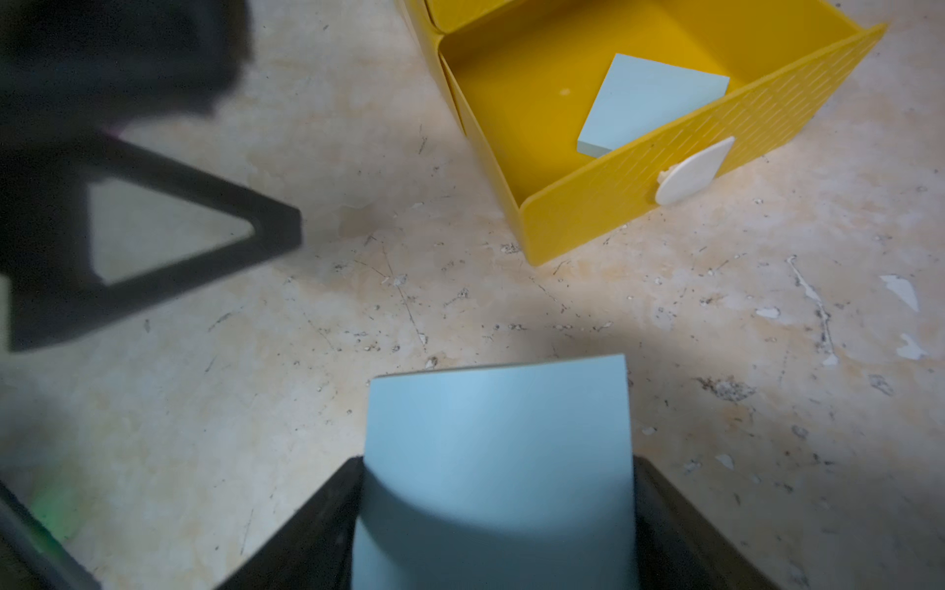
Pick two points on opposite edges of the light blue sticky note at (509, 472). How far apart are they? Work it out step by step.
True size ≈ 6.1 cm
Endpoints: (366, 472), (632, 472)
Size in pixels = 632 - 366 = 266 px
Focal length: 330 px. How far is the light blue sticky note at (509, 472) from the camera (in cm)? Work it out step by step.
Distance = focal length · true size / size in pixels = 330 · 6.1 / 266 = 7.6 cm
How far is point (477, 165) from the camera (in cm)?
24.2
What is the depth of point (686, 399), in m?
0.166
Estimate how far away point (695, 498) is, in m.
0.151
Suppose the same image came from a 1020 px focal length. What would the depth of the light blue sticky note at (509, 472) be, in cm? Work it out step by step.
Distance = focal length · true size / size in pixels = 1020 · 6.1 / 266 = 23.4 cm
